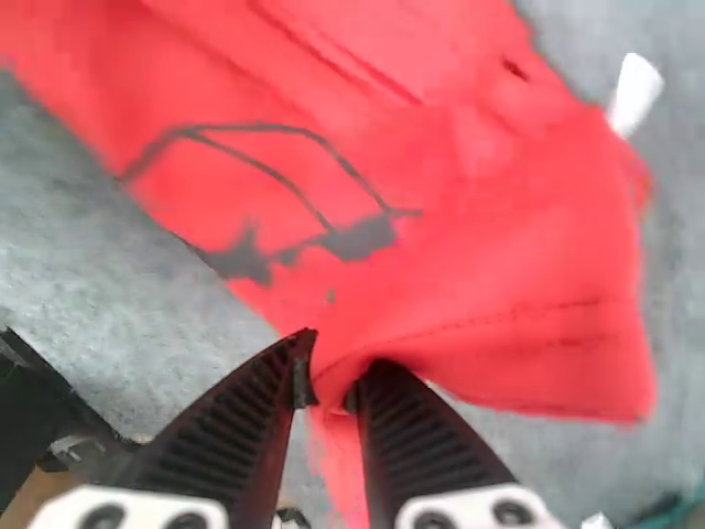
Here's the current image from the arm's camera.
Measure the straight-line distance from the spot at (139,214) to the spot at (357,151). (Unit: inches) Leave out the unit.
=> 3.5
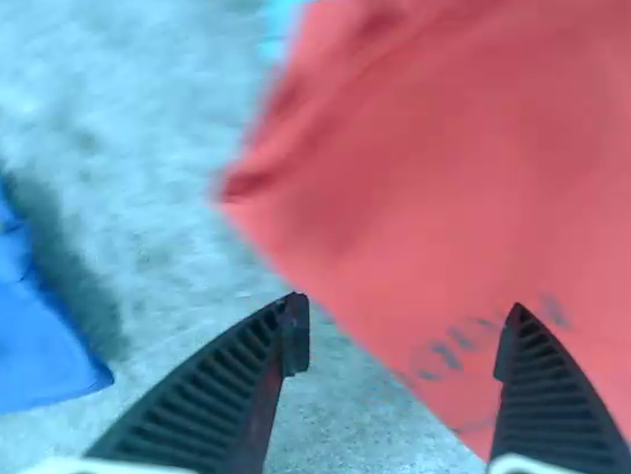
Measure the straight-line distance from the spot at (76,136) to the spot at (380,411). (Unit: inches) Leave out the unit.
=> 7.2
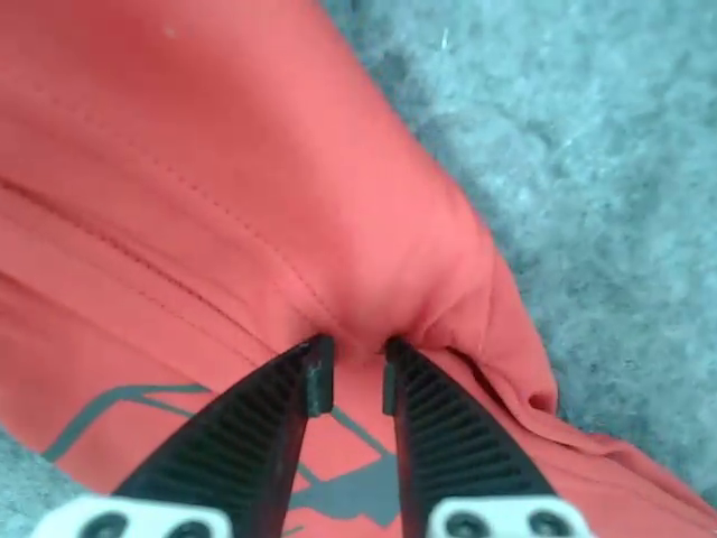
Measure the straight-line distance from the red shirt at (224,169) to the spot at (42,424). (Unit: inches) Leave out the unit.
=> 3.4
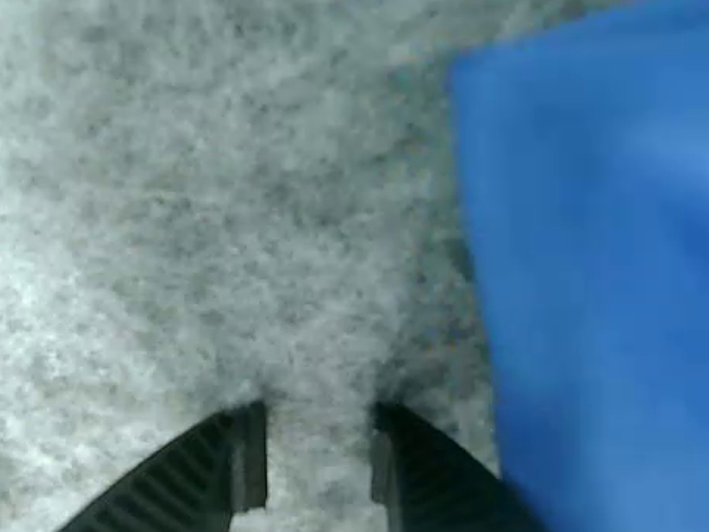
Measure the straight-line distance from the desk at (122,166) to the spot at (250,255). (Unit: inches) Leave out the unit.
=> 1.0
